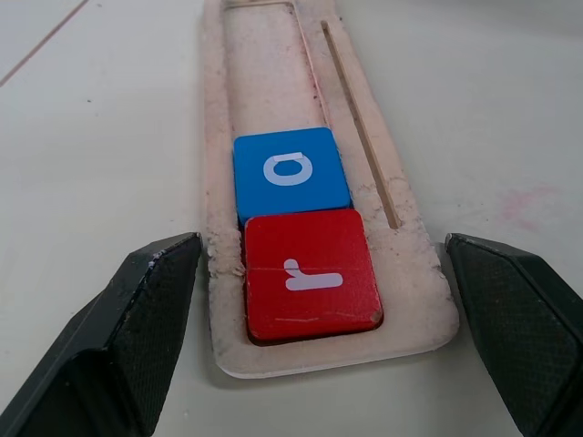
The distance between the camera and the surface at (319, 83) comes out to 13.2 centimeters.
The segment joining the surface at (173, 387) and the surface at (274, 164) has a length of 6.5 centimeters.
The vector from the surface at (319, 83) to the surface at (193, 144) has a length of 5.1 centimeters.
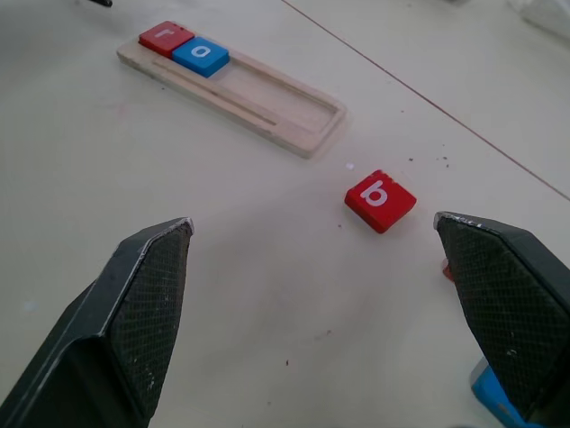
The distance between the camera and the surface at (309, 341) comes out to 16.3 centimeters.
The segment joining the surface at (97, 108) and the surface at (118, 40) has a length of 8.0 centimeters.
The vector from the surface at (377, 222) to the surface at (209, 117) has a length of 13.1 centimeters.
